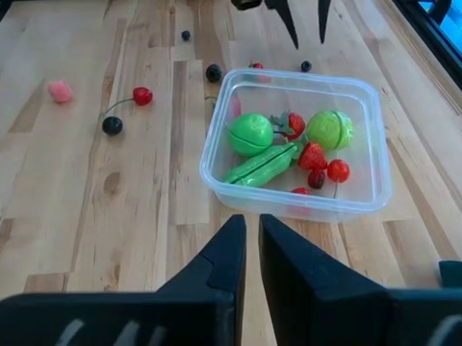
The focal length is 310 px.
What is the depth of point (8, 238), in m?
0.320
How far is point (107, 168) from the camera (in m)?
0.372
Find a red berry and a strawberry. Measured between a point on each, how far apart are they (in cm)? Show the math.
Red berry: at (338, 172), depth ≈ 34.9 cm
Strawberry: at (312, 160), depth ≈ 35.9 cm
Offset across the image ≈ 3.0 cm
Depth offset = 35.9 - 34.9 = 1.0 cm
Total distance = sqrt(offset across the image^2 + depth offset^2) = sqrt(3.0^2 + 1.0^2) = 3.2 cm
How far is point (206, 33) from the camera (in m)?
0.544
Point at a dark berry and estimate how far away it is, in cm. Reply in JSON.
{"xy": [111, 124], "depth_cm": 39.5}
